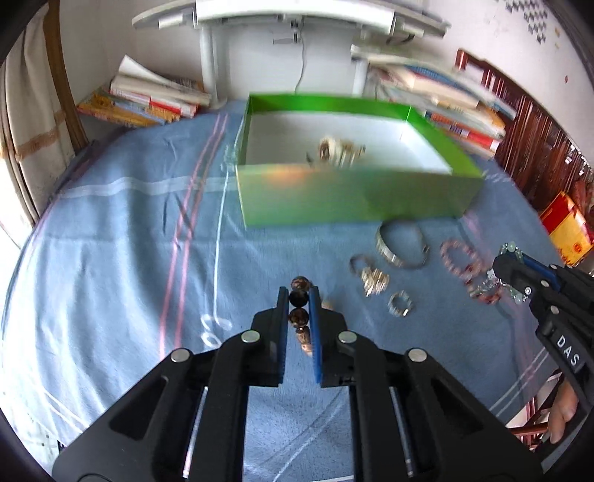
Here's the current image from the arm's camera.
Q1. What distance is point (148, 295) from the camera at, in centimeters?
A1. about 17.0 centimeters

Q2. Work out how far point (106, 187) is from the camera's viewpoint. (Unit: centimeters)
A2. about 26.1 centimeters

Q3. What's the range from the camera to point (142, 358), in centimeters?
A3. about 13.5 centimeters

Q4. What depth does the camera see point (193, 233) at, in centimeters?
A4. about 21.8 centimeters

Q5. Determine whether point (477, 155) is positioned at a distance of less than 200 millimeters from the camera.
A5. no

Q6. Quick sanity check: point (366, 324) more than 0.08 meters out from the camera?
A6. yes

